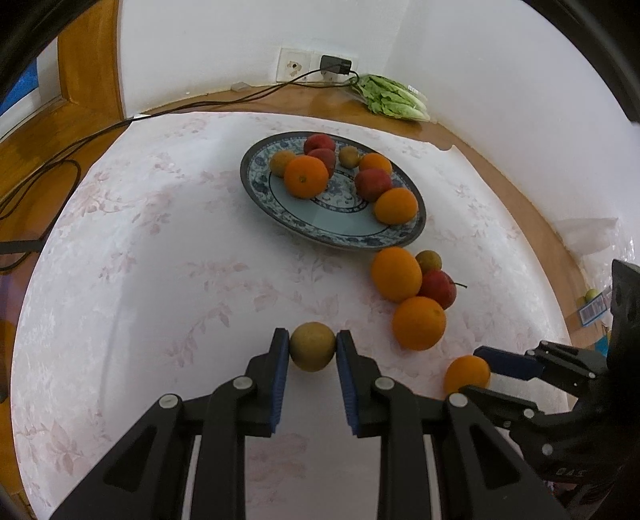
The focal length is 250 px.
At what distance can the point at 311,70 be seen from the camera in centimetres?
44.4

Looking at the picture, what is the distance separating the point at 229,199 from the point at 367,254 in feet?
0.395

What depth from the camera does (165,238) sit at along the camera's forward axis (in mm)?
156

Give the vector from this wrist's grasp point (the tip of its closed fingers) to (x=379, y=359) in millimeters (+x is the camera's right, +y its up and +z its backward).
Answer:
(44, -20, -12)

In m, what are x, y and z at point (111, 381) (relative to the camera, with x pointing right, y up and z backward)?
(-0.113, -0.063, -0.095)

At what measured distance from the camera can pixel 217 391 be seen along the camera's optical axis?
72 millimetres

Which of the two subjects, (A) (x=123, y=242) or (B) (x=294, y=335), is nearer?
(B) (x=294, y=335)

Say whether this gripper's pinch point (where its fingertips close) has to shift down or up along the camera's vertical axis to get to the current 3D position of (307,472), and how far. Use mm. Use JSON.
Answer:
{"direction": "down", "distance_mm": 70}

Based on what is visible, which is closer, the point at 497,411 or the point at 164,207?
the point at 497,411

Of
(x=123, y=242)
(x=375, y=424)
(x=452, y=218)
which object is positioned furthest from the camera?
(x=452, y=218)

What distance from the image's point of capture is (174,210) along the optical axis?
172mm

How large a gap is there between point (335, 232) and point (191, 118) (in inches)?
11.37

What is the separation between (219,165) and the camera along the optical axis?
0.214 meters

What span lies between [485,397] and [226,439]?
5.23 inches

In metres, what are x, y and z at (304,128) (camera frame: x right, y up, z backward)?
(-0.007, 0.202, -0.302)

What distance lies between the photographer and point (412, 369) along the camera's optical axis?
143 mm

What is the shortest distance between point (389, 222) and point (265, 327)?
0.432ft

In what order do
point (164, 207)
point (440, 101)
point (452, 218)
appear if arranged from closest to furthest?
point (164, 207), point (452, 218), point (440, 101)

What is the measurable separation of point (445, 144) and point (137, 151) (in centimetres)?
58.8

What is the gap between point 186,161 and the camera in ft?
0.691

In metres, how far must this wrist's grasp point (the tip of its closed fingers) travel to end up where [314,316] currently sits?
0.021

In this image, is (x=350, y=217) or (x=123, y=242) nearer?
(x=123, y=242)

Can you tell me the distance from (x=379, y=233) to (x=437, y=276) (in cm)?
6.2

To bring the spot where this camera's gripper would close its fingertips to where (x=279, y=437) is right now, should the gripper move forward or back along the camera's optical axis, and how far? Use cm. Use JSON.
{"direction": "back", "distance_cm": 2.4}

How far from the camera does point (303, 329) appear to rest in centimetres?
11.6

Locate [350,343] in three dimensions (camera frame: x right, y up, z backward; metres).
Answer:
(0.019, -0.031, -0.105)

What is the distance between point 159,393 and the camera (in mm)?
103
